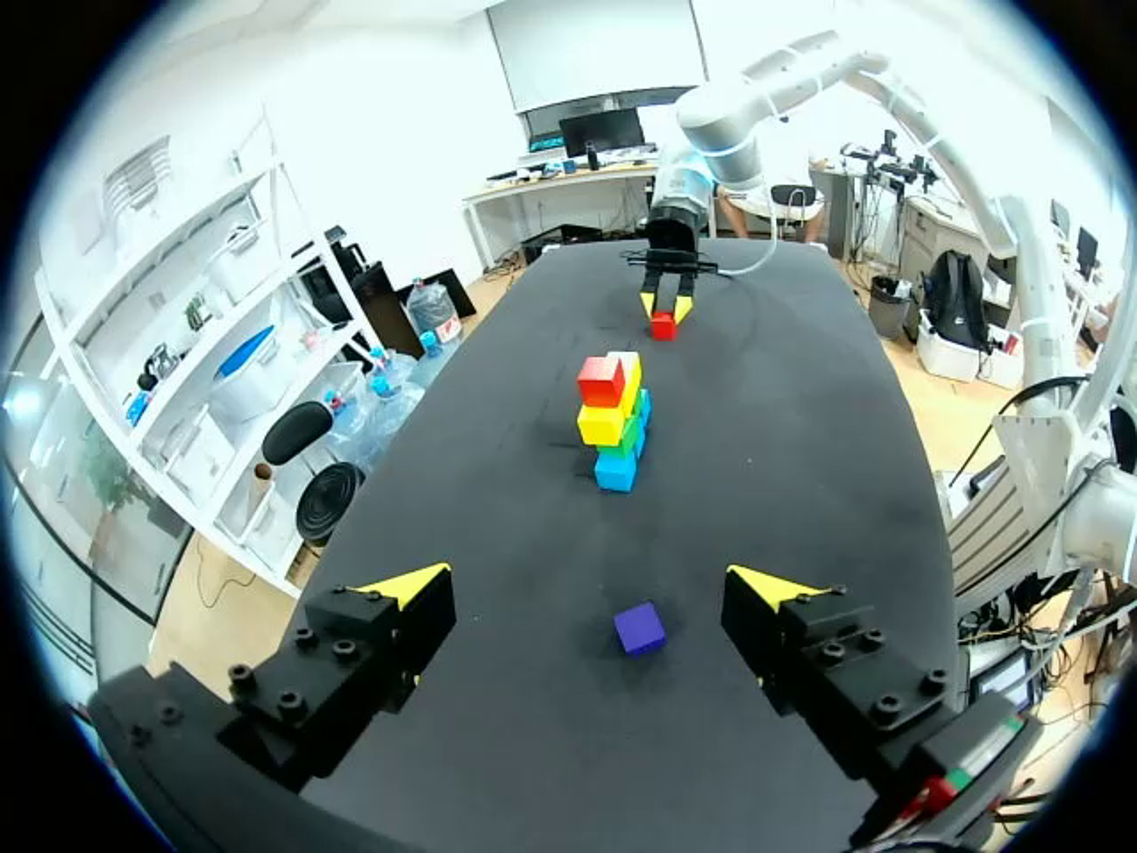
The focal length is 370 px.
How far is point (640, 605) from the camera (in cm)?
27.7
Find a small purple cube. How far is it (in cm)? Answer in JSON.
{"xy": [636, 626], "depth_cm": 24.0}
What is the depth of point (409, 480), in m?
0.423
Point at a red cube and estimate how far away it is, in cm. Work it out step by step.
Pixel: (601, 381)
Opposite edges: (601, 358), (601, 406)
Span in the image = 406 - 358 = 48 px
Physical span ≈ 4.0 cm
Distance = focal length · physical span / span in the image = 370 · 4.0 / 48 = 30.8 cm
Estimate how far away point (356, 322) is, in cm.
140.1
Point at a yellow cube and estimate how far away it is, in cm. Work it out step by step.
Pixel: (601, 425)
Opposite edges: (577, 424), (622, 427)
Span in the image = √((622 - 577)² + (427 - 424)²) = 45 px
Physical span ≈ 3.6 cm
Distance = focal length · physical span / span in the image = 370 · 3.6 / 45 = 29.6 cm
